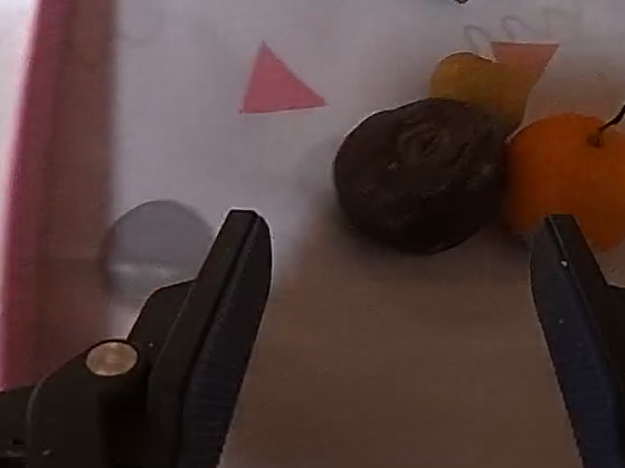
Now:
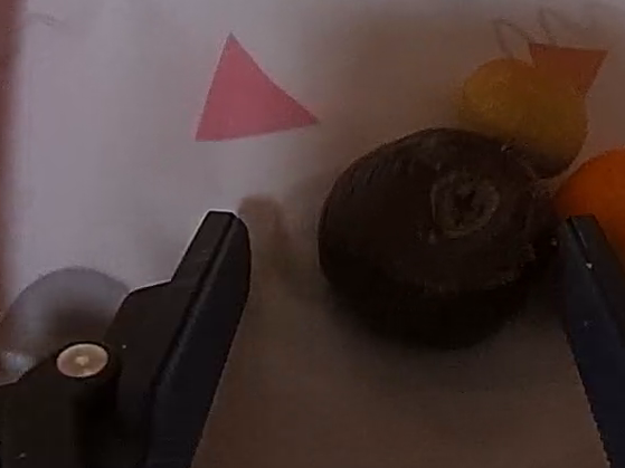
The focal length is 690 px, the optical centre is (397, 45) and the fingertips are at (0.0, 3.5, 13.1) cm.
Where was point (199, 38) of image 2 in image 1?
[240, 45]
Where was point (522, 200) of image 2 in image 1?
[465, 138]
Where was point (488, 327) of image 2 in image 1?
[459, 237]
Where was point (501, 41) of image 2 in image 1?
[469, 41]
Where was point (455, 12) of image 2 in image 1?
[432, 20]
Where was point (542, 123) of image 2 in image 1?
[491, 93]
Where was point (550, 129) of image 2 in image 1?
[496, 100]
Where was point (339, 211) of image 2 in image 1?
[342, 154]
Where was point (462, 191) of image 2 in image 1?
[425, 136]
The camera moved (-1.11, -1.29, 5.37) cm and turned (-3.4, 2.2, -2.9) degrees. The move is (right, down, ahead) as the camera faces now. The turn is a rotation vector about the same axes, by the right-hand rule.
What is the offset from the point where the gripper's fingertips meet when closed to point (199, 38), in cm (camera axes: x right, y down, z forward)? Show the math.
In image 1: (240, 45)
Lens distortion: small
With the camera's turn undone = (240, 45) rotated by (3.4, -2.2, 2.9) degrees = (213, -5)
Parallax in y = -5 - 38 = -43 px
Pixels from centre = -5 - 45 = -50 px
Depth = (focal length * move down - pixels from centre * move ahead) / parallax = (690 * (-1.29) - (-50) * 5.37) / (-43) = (-890.1 - (-268.5)) / (-43) = -621.6 / (-43) = 14.5 cm
Right of the camera = (x - centre x) * depth / focal length = (199 - 397) * 14.5 / 690 = -4.2 cm
Down from the camera = (y - centre y) * depth / focal length = (38 - 45) * 14.5 / 690 = -0.1 cm
From the fingertips = (right, down, depth) - fingertips = (-4.2, -0.1, 14.5) - (0.0, 3.5, 13.1) = (-4.2, -3.6, 1.4) cm
Between the fingers? no
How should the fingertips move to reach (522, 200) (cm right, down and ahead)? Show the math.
In image 1: (465, 138)
Lens distortion: small
With the camera's turn undone = (465, 138) rotated by (3.4, -2.2, 2.9) degrees = (434, 99)
Parallax in y = 99 - 200 = -101 px
Pixels from centre = 99 - 45 = 54 px
Depth = (focal length * move down - pixels from centre * move ahead) / parallax = (690 * (-1.29) - 54 * 5.37) / (-101) = (-890.1 - 289.98) / (-101) = -1180.08 / (-101) = 11.7 cm
Right of the camera = (x - centre x) * depth / focal length = (522 - 397) * 11.7 / 690 = 2.1 cm
Down from the camera = (y - centre y) * depth / focal length = (200 - 45) * 11.7 / 690 = 2.6 cm
From the fingertips = (right, down, depth) - fingertips = (2.1, 2.6, 11.7) - (0.0, 3.5, 13.1) = (2.1, -0.9, -1.4) cm
Between the fingers? maybe
